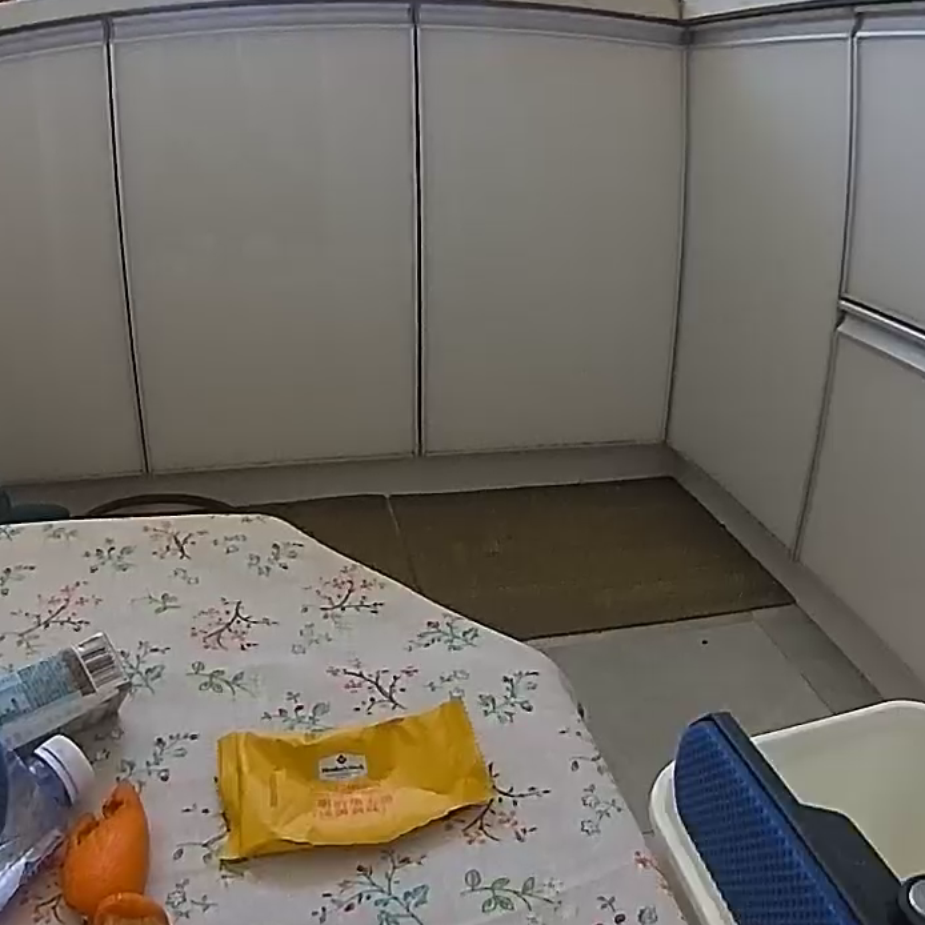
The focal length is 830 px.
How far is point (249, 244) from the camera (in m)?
1.077
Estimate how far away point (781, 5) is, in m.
0.736
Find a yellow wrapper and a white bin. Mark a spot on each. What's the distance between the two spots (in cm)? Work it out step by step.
Yellow wrapper: pixel (375, 783), depth ≈ 39.1 cm
White bin: pixel (908, 771), depth ≈ 40.3 cm
Difference across the image ≈ 33.7 cm
Depth difference = 40.3 - 39.1 = 1.2 cm
Total distance = √(difference across the image² + depth difference²) = √(33.7² + 1.2²) = 33.7 cm
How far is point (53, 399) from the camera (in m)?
1.140
